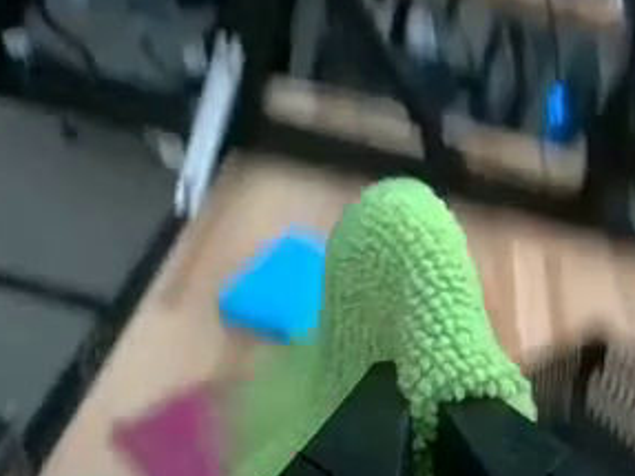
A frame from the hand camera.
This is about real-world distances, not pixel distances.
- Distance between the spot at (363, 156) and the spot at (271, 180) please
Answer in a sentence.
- The real-world distance between the spot at (363, 156) and the spot at (271, 180) is approximately 9.6cm.
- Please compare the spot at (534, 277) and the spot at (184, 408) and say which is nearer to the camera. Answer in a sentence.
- Depth-wise, of the spot at (534, 277) and the spot at (184, 408), the nearer is the spot at (184, 408).
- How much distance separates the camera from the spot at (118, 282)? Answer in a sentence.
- In this image, the depth of the spot at (118, 282) is roughly 51.2cm.
